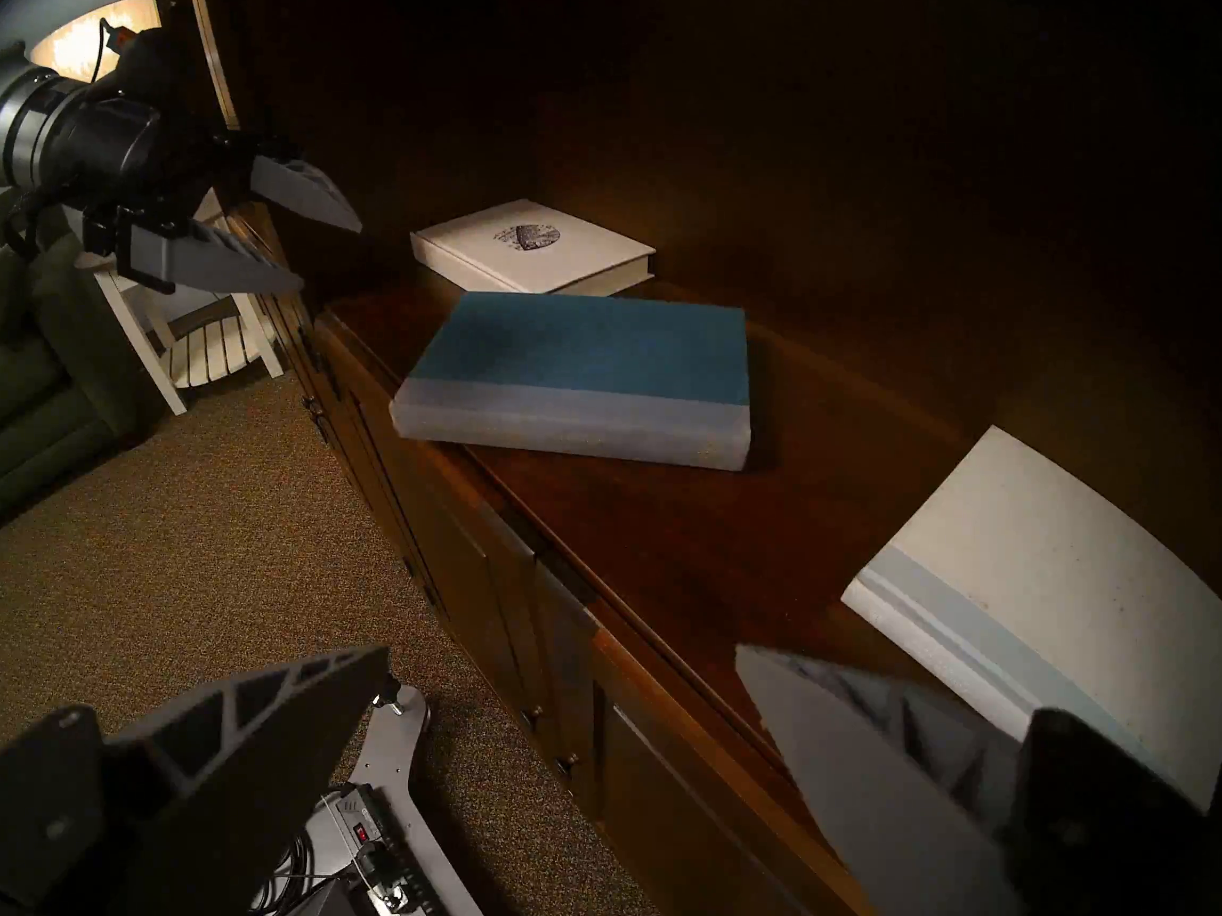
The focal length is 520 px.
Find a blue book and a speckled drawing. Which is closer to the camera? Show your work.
Blue book: pixel (549, 372), depth ≈ 36.3 cm
Speckled drawing: pixel (525, 237), depth ≈ 53.4 cm
Compare the depths: 36.3 < 53.4
Closer to the camera: blue book
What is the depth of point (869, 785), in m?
0.069
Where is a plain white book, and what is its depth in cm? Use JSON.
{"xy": [1018, 585], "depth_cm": 24.0}
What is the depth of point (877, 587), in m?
0.248
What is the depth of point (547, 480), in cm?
33.9
